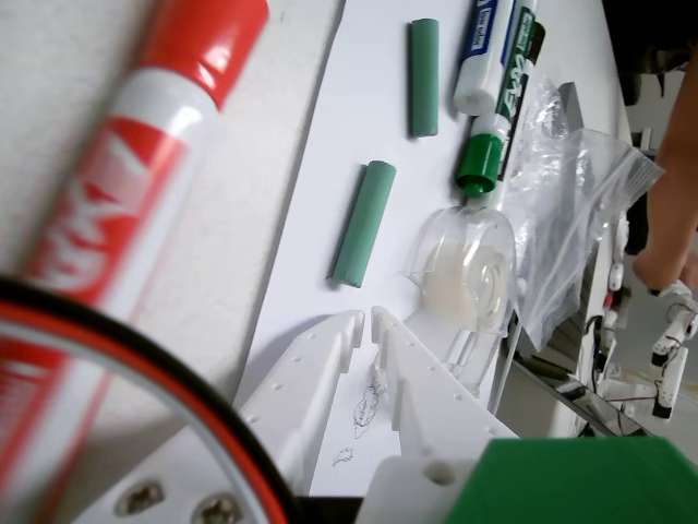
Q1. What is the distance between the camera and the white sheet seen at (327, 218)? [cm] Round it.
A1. 12 centimetres or so.

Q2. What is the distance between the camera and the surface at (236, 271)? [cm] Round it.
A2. 10 centimetres or so.

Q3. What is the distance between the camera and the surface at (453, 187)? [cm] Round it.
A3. 18 centimetres or so.

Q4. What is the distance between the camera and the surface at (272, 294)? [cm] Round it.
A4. 11 centimetres or so.

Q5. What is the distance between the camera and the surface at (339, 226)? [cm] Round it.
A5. 12 centimetres or so.

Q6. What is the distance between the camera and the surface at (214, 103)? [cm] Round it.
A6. 7 centimetres or so.

